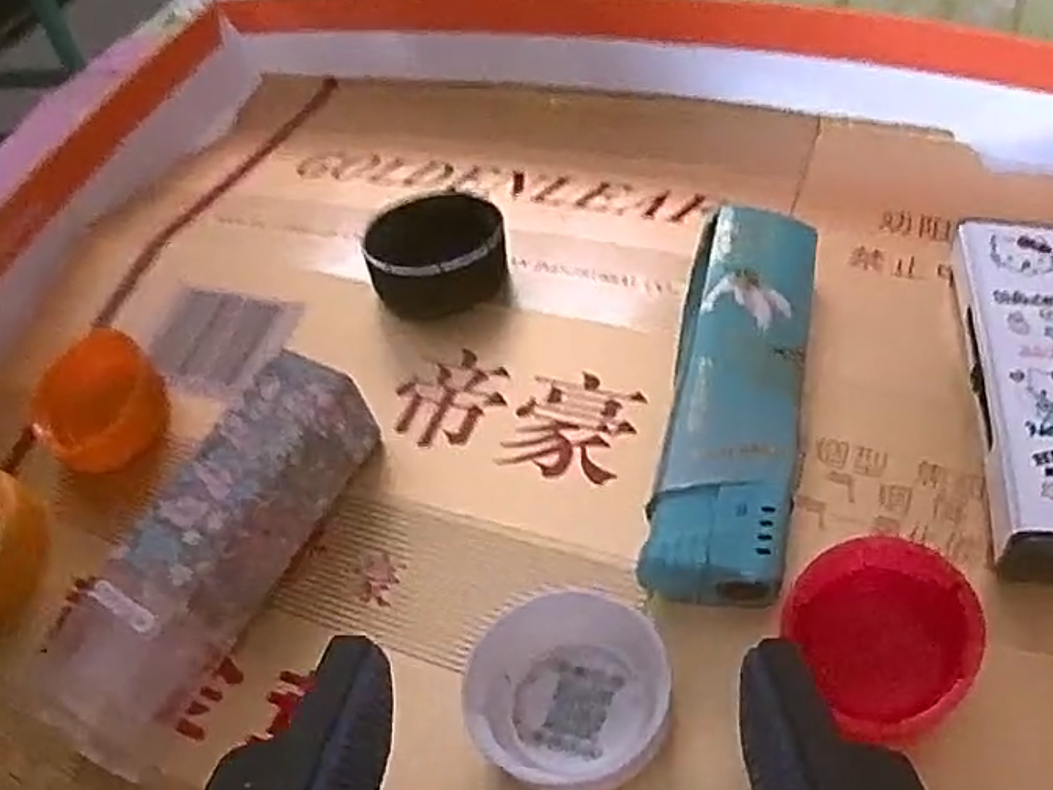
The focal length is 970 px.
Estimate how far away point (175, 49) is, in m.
0.261
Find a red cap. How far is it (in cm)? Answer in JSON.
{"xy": [889, 628], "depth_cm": 13.5}
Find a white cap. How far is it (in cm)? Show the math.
Pixel: (569, 678)
Opposite edges: (463, 693), (669, 693)
Size in pixels = 669 - 463 = 206 px
Actual size ≈ 3.0 cm
Depth = focal length · actual size / size in pixels = 970 · 3.0 / 206 = 14.1 cm
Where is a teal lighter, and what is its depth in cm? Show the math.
Pixel: (725, 480)
Opposite edges: (675, 397), (798, 418)
Size in pixels = √((798 - 675)² + (418 - 397)²) = 125 px
Actual size ≈ 2.1 cm
Depth = focal length · actual size / size in pixels = 970 · 2.1 / 125 = 16.3 cm
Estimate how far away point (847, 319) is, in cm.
18.5
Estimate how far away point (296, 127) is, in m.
0.267
